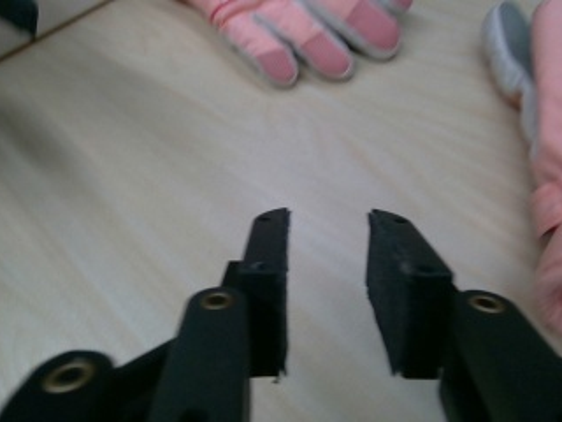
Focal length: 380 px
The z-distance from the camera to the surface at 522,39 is 0.211 metres.
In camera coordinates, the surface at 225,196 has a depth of 0.208 metres.
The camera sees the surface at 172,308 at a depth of 0.178 metres.
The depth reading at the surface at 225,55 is 0.277 metres.
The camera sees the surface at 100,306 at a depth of 0.183 metres.
